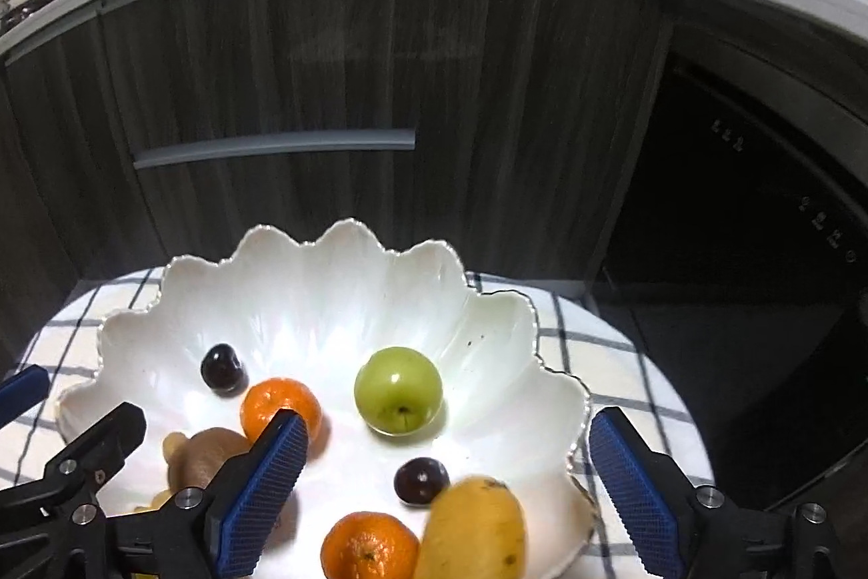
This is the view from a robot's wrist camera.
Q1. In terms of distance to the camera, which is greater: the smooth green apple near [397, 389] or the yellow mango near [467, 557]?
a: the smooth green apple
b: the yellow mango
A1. a

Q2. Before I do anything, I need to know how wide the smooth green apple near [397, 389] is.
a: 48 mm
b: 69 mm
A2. a

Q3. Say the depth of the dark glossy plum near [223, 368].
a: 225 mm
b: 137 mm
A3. a

